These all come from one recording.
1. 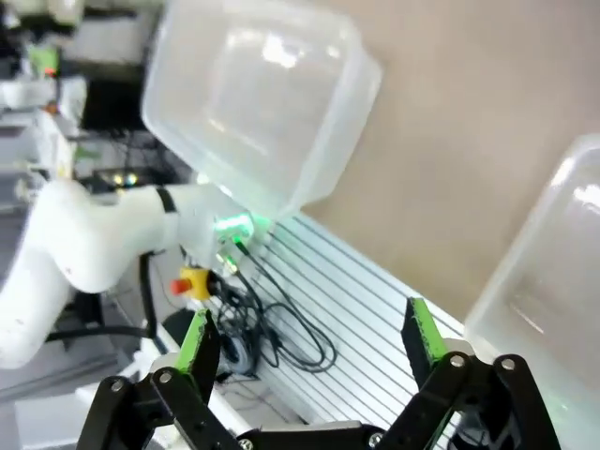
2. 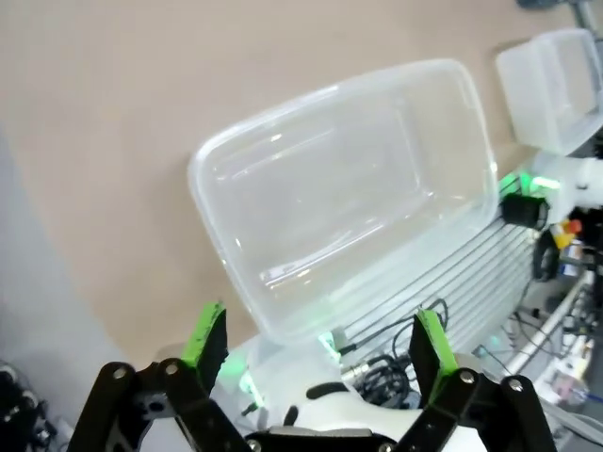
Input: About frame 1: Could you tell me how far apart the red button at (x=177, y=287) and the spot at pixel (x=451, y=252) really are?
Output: About 0.652 m
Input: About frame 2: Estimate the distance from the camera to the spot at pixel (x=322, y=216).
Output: About 0.411 m
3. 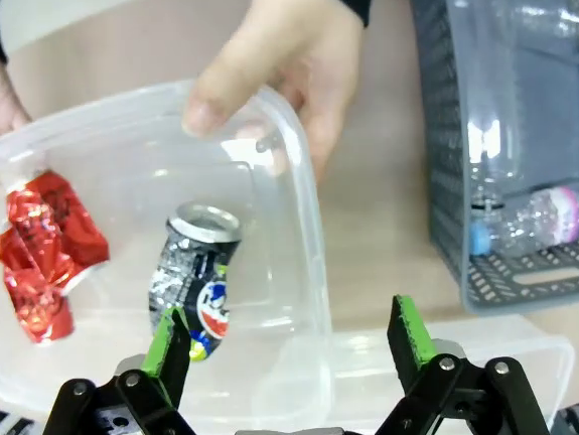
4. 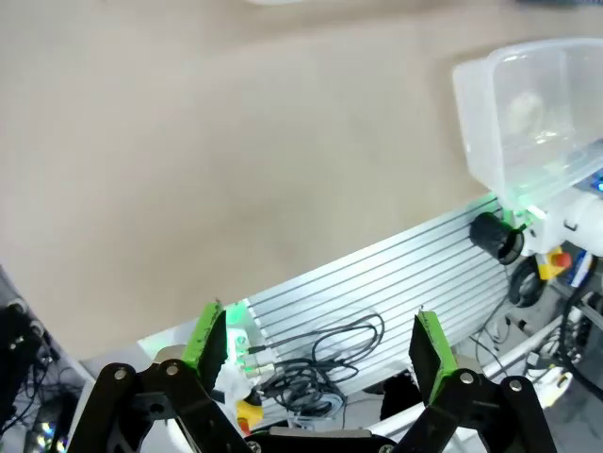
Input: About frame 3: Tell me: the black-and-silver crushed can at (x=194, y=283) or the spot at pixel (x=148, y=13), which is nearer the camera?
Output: The black-and-silver crushed can at (x=194, y=283)
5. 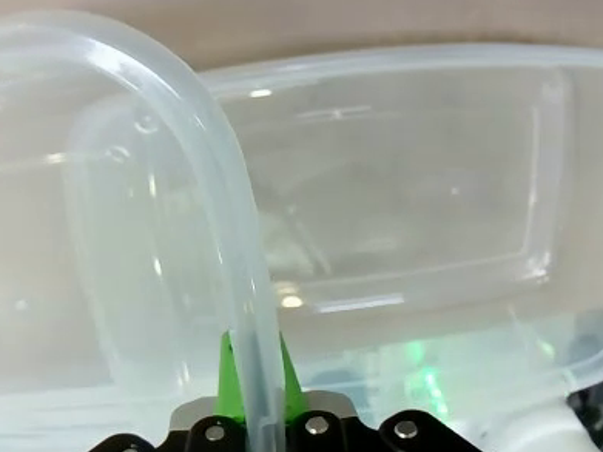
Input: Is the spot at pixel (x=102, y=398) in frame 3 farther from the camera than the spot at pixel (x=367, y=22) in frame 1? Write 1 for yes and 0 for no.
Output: 0
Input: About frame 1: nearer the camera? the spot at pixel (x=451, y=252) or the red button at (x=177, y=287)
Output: The spot at pixel (x=451, y=252)
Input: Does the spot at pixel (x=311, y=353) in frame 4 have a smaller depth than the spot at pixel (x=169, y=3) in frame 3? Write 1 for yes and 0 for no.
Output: 0
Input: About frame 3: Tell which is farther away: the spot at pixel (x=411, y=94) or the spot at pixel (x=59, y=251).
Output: The spot at pixel (x=411, y=94)
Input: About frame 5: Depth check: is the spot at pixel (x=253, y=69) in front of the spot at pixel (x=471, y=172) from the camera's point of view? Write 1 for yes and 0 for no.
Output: 1
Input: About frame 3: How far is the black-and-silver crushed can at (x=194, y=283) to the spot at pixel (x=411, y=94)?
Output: About 0.257 m
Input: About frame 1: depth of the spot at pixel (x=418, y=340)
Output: About 0.113 m
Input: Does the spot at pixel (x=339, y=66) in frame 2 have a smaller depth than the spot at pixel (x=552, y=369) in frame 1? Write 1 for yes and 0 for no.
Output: 0
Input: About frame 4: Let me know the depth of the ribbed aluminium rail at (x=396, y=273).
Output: About 0.685 m
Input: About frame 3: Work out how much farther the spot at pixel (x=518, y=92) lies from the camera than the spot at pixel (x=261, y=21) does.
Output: About 0.158 m
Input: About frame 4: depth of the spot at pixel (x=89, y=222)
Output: About 0.380 m
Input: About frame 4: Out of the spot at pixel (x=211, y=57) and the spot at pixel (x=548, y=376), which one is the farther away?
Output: The spot at pixel (x=548, y=376)
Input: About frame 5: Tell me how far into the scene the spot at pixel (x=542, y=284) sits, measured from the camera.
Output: About 0.412 m
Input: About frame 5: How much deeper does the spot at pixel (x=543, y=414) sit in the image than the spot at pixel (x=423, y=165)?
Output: About 0.096 m
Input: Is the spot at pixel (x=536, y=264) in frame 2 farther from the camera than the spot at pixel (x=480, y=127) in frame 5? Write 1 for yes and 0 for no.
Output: 1
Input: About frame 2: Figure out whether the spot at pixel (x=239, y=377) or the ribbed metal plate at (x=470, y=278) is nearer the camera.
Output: The spot at pixel (x=239, y=377)
